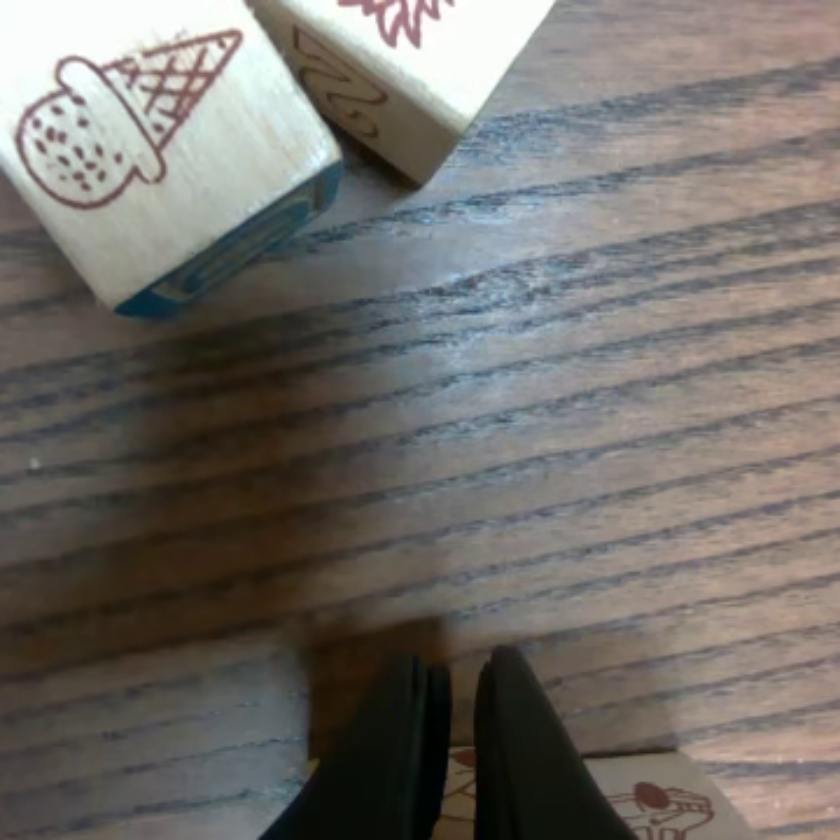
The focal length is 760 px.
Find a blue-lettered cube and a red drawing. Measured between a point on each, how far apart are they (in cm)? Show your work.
Blue-lettered cube: at (134, 103), depth ≈ 7.5 cm
Red drawing: at (96, 129), depth ≈ 7.5 cm
Offset in the image plane ≈ 0.4 cm
Depth offset = 7.5 − 7.5 = 0.0 cm
Straight-line distance = √(offset in the image plane² + depth offset²) = √(0.4² + 0.0²) = 0.4 cm
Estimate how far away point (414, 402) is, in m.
0.113
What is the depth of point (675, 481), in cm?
12.0
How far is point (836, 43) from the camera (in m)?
0.117
